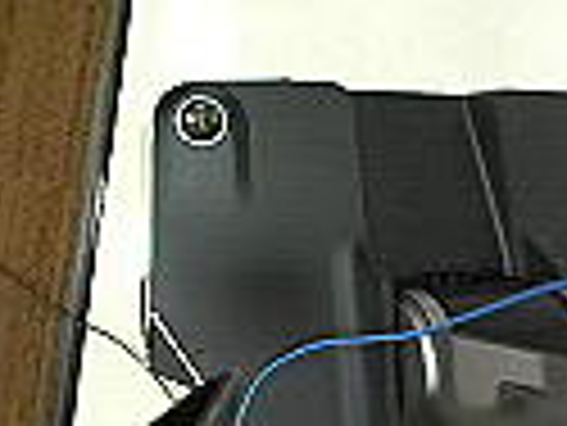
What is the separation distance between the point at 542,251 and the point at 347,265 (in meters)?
0.24

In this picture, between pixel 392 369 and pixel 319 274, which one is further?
pixel 319 274

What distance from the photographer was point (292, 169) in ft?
1.43

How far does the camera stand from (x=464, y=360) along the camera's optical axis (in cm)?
31.3

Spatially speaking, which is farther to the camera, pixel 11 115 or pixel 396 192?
pixel 11 115

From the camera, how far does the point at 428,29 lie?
81.9 centimetres

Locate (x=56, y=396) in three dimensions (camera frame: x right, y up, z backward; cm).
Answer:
(-33.9, -27.5, -62.4)

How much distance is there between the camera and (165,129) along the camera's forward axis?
425 millimetres

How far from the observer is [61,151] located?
68.2 centimetres

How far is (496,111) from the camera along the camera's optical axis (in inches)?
19.93

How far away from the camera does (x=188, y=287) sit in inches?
15.67

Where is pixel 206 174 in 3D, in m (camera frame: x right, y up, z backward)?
(-0.078, 0.039, -0.423)

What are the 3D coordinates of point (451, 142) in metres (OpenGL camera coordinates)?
(0.215, 0.090, -0.522)

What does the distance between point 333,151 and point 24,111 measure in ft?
1.76

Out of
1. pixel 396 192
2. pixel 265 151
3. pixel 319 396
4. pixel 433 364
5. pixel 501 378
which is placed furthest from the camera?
pixel 396 192

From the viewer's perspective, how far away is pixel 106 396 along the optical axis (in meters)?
0.64

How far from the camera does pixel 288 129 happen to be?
446 mm

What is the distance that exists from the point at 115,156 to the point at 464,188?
1.782 ft

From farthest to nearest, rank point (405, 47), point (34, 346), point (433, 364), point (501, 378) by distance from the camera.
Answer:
1. point (405, 47)
2. point (34, 346)
3. point (433, 364)
4. point (501, 378)

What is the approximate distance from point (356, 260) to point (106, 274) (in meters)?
0.44

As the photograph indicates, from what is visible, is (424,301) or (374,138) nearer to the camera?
(424,301)

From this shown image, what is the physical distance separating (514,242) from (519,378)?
248 millimetres

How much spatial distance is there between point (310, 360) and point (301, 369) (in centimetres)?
1.2
